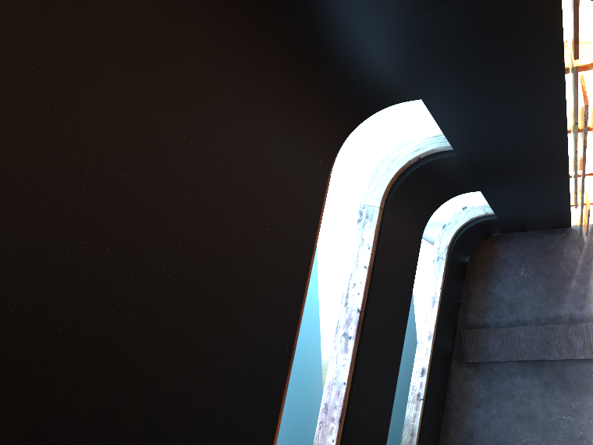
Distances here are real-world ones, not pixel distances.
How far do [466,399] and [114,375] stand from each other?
815 cm

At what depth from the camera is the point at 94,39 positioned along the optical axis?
2256 millimetres

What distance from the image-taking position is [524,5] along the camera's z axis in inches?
123

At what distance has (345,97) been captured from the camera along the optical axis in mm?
4024

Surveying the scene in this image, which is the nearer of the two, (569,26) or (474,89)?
(569,26)

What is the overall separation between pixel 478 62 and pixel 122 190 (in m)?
2.20

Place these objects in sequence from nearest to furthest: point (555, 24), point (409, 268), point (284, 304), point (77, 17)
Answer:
point (77, 17), point (555, 24), point (284, 304), point (409, 268)

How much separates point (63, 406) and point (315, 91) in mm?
2061

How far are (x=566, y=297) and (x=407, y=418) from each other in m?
2.94

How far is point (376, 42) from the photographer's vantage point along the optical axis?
136 inches

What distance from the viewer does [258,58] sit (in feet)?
10.4

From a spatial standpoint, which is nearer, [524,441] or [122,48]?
[122,48]

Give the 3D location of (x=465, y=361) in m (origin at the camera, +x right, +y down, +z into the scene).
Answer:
(2.41, 1.95, 10.10)

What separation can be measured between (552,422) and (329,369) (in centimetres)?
523

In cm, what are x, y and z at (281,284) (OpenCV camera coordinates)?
(-9, 35, 405)

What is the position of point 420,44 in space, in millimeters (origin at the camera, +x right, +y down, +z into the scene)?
(651, -933, 3498)

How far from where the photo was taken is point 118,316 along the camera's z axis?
268cm

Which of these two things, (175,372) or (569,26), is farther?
(569,26)

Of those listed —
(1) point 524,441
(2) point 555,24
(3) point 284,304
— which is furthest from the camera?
(1) point 524,441

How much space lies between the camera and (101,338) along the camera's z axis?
8.57 feet

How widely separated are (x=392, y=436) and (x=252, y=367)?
6.60 m

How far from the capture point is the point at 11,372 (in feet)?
7.34

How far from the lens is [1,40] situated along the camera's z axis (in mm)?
1922
